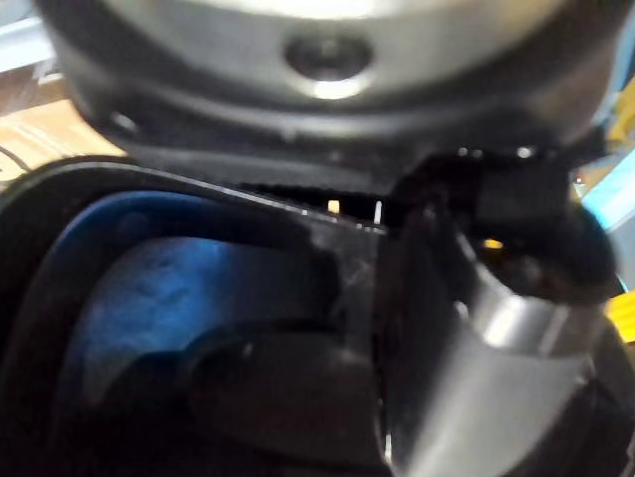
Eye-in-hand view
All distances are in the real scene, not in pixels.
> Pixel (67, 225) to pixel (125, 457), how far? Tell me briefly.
The Euclidean distance from pixel (67, 225) to pixel (125, 457) measures 7.7 cm.
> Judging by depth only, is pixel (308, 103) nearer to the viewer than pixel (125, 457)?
yep
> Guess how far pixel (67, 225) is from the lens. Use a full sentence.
The estimated depth of pixel (67, 225) from the camera is 9.7 cm.
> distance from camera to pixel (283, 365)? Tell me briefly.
The depth of pixel (283, 365) is 10.7 cm.
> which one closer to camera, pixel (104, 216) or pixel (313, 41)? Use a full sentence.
The nearer to the camera, of pixel (104, 216) and pixel (313, 41), is pixel (313, 41).
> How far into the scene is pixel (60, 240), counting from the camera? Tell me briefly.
The range from the camera to pixel (60, 240) is 9.7 cm.
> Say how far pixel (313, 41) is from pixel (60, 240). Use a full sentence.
A straight line from pixel (313, 41) to pixel (60, 240) would be 10.1 cm long.
